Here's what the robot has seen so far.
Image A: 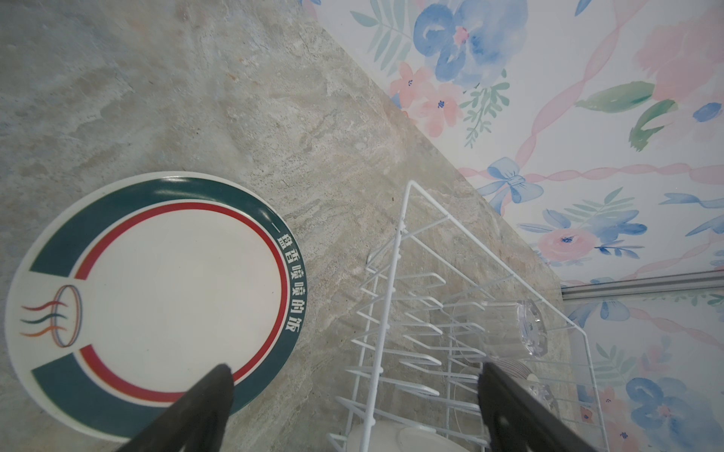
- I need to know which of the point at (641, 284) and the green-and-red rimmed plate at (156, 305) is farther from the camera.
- The point at (641, 284).
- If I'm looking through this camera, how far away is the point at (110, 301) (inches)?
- 6.9 inches.
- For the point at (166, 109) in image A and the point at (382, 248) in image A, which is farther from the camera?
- The point at (382, 248) in image A.
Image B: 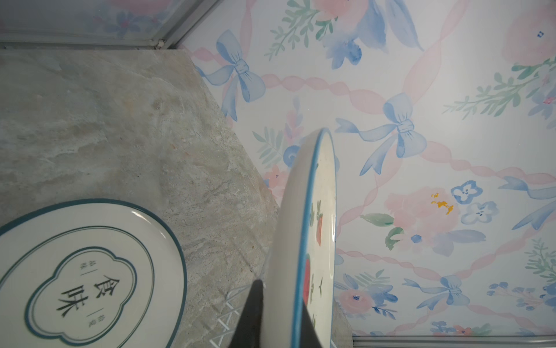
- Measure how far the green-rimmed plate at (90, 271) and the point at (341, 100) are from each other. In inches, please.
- 19.1 inches.
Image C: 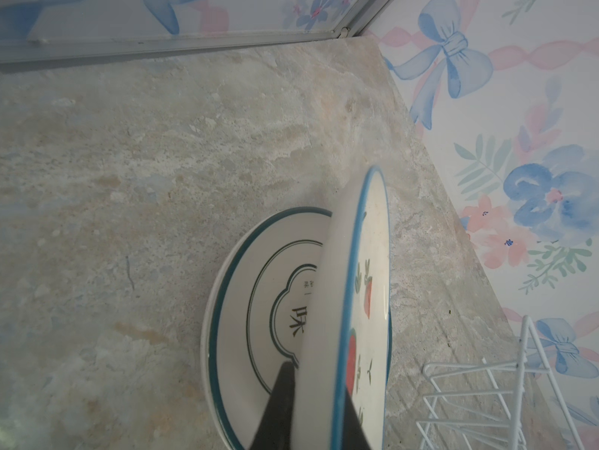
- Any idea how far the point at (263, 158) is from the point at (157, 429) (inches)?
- 7.6 inches.
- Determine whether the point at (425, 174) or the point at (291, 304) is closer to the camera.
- The point at (291, 304).
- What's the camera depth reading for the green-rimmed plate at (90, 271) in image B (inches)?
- 7.6 inches.
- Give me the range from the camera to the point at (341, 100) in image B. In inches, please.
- 17.2 inches.
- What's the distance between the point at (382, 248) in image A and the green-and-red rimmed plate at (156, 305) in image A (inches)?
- 9.5 inches.
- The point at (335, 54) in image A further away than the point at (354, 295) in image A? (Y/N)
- Y.
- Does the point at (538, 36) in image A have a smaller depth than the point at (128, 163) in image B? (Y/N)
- N.
